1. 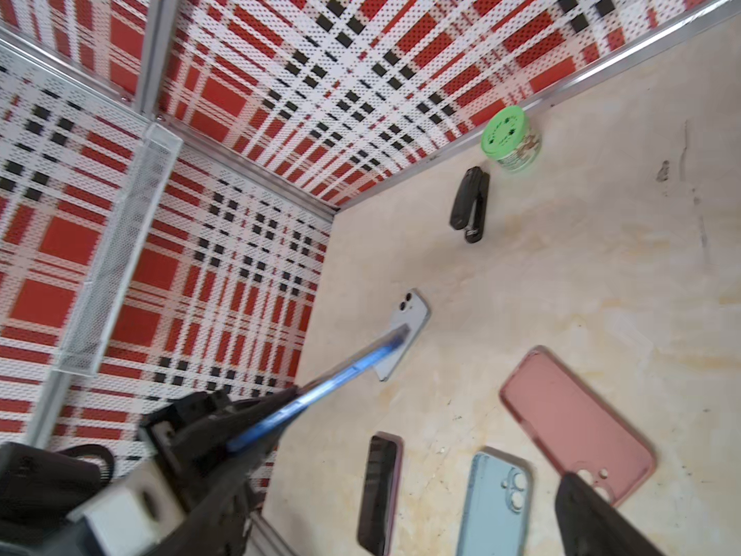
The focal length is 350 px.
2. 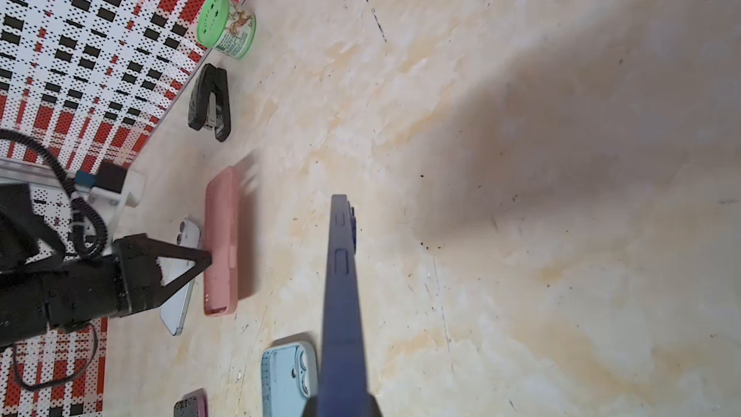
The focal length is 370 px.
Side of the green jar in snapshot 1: right.
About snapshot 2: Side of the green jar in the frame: left.
